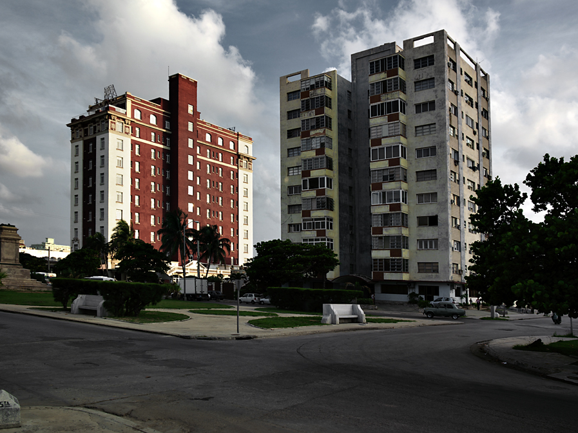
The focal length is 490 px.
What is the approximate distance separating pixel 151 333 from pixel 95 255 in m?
55.8

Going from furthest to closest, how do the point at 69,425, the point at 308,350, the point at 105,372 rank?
the point at 308,350 > the point at 105,372 > the point at 69,425

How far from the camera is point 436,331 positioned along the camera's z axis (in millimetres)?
27534

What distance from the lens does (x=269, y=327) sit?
80.3 ft

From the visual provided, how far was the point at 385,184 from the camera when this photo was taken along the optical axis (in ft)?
214

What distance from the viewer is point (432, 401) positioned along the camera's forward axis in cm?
947

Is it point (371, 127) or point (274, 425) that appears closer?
point (274, 425)

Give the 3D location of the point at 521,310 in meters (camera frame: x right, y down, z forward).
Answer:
(30.50, 12.33, 63.71)

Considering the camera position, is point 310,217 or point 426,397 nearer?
point 426,397

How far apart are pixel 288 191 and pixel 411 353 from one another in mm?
56344

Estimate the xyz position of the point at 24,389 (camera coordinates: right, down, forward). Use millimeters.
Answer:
(-5115, 3348, 9442)

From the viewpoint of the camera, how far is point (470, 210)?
221ft

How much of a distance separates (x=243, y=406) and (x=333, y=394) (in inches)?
81.7

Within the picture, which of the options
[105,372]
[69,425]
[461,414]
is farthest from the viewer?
[105,372]

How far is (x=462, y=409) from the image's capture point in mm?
8897

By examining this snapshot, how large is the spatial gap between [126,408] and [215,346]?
885 cm

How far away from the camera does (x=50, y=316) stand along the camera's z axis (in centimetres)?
2538

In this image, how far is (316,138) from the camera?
69.2 meters

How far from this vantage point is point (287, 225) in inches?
2827

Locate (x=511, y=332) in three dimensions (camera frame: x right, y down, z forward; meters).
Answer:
(13.34, 6.94, 29.08)

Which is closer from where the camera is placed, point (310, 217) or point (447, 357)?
point (447, 357)

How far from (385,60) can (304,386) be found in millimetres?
63380

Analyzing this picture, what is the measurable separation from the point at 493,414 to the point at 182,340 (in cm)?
1277
